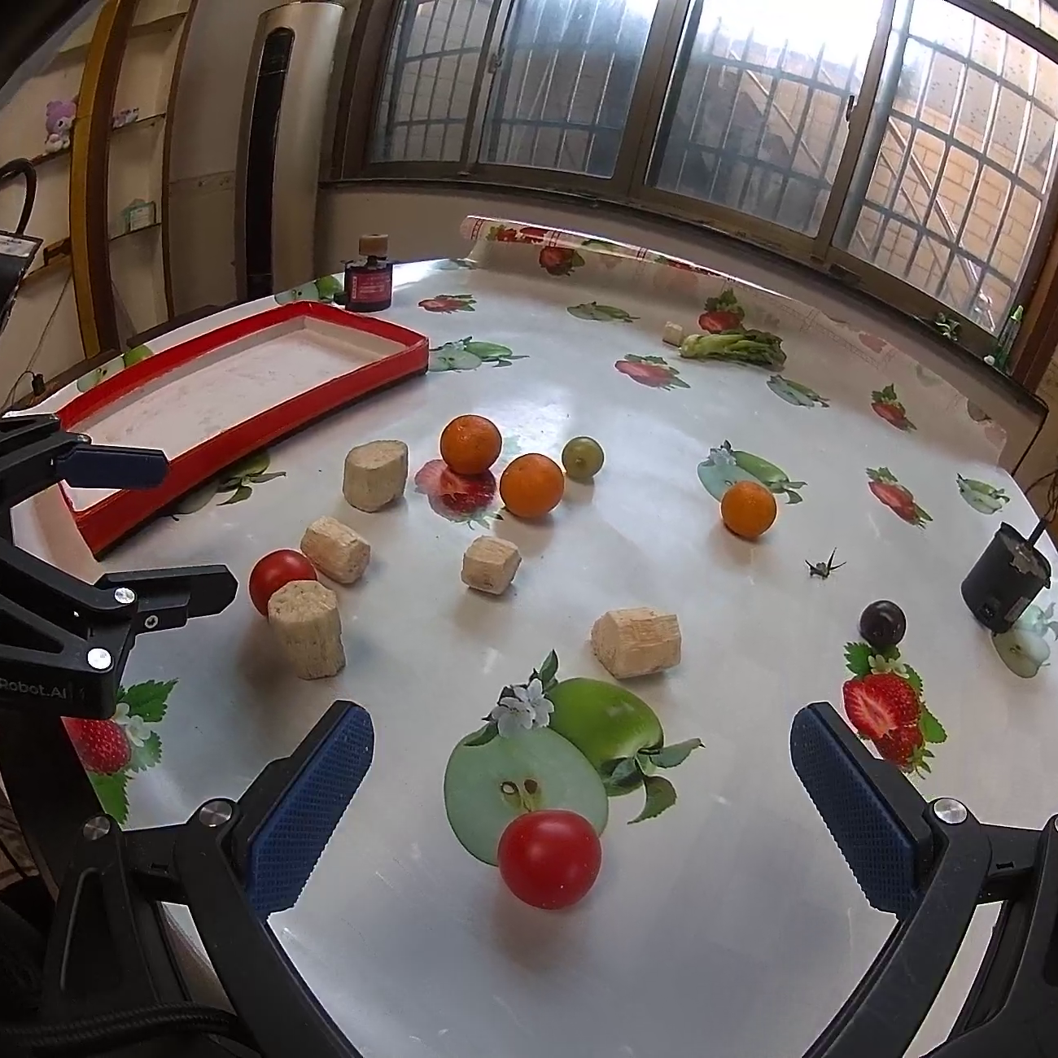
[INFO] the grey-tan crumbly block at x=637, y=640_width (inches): 1.5
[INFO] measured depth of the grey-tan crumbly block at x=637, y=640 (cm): 19.4
